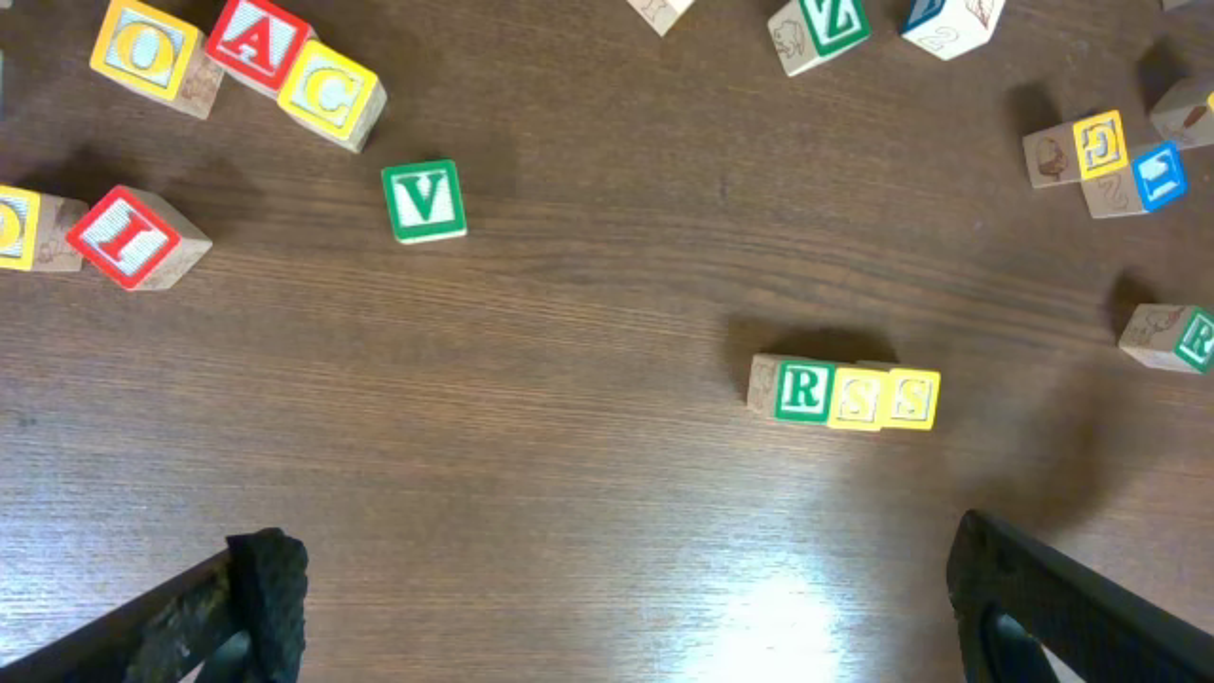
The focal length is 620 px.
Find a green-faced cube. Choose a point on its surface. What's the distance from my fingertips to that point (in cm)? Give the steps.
Where the fingertips would meet: pixel (602, 560), depth ≈ 9.5 cm
Green-faced cube: pixel (423, 183), depth ≈ 25.7 cm
Forward = object depth - fingertip depth = 25.7 - 9.5 = 16.2 cm
Right of the fingertips ≈ -7.6 cm
Down from the fingertips ≈ -10.0 cm
Straight-line distance = √(forward² + right² + down²) = √(16.2² + (-7.6)² + (-10.0)²) = 20.5 cm
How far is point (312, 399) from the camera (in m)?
0.285
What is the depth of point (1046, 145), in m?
0.336
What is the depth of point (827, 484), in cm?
34.5
